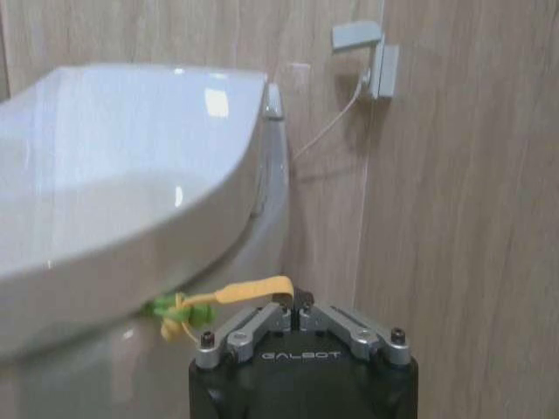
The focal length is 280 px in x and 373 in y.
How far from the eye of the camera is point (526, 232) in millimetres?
261

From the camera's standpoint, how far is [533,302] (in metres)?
0.248

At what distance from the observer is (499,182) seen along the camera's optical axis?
0.981 feet

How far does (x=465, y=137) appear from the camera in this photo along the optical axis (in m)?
0.360

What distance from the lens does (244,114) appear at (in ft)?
1.376

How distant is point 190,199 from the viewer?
0.240 metres

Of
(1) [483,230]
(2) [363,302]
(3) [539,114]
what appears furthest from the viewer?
(2) [363,302]

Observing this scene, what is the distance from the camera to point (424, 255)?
1.455 feet

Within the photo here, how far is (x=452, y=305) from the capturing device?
361mm

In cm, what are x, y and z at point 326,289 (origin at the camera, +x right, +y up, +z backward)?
(12.5, -16.4, -79.1)

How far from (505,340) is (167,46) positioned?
2.760 ft

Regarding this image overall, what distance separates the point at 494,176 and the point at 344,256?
1.622ft

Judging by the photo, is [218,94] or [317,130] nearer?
[218,94]

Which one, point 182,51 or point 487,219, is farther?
point 182,51

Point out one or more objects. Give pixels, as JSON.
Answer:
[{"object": "yellow-green band", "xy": [253, 291]}]

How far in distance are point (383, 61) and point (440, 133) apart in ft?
0.921

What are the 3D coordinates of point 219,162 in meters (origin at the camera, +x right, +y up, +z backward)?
(-0.072, 0.043, -0.321)

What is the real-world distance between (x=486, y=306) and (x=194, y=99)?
0.438m
